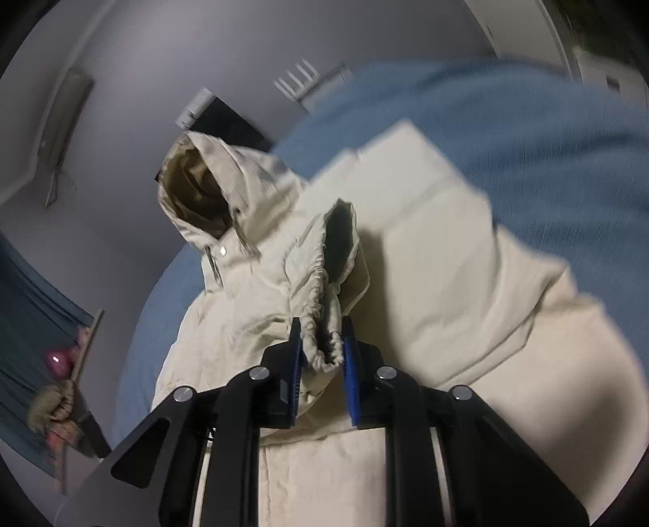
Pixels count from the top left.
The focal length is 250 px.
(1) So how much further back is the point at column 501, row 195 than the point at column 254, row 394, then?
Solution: Roughly 6.9 centimeters.
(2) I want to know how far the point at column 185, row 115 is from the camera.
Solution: Roughly 119.5 centimeters.
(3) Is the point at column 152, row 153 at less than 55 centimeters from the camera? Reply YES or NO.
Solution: NO.
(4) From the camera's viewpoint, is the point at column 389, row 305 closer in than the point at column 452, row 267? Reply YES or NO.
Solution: NO.
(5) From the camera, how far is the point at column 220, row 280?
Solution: Roughly 34.5 centimeters.
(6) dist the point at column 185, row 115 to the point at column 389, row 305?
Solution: Roughly 169.0 centimeters.
